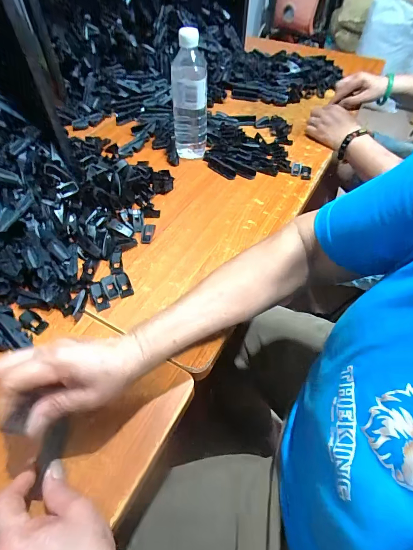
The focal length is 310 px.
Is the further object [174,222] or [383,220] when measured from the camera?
[174,222]

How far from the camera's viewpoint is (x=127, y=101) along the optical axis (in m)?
0.773

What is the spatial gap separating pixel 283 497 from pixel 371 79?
0.940 metres

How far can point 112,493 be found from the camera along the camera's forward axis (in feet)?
0.956

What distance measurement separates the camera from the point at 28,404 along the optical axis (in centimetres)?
27.4

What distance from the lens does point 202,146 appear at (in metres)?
0.644

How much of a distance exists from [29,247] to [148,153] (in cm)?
35.1

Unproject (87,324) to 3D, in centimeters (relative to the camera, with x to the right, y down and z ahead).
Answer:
(-15.6, 6.5, 40.4)

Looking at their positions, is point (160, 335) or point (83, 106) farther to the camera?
point (83, 106)

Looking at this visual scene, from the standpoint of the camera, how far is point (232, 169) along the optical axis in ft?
1.996

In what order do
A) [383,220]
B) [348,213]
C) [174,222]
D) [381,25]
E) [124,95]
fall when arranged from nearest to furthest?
1. [383,220]
2. [348,213]
3. [174,222]
4. [124,95]
5. [381,25]

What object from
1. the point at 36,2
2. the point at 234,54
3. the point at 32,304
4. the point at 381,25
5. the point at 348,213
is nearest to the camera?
the point at 348,213

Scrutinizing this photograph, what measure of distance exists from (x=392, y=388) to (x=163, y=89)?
0.851 meters

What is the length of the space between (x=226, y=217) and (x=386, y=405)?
1.267 ft

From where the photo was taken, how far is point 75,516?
24.6 centimetres

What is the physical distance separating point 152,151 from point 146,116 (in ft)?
0.451

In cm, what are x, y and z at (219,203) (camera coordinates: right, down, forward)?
(2.3, -13.1, 55.9)

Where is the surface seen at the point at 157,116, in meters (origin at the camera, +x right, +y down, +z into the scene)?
(-0.119, -0.384, 0.743)

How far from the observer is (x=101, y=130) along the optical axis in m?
0.703

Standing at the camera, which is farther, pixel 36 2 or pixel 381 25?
pixel 381 25

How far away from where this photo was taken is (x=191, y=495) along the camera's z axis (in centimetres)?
41.0

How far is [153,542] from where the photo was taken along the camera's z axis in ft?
1.204

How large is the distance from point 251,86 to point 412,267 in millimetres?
825
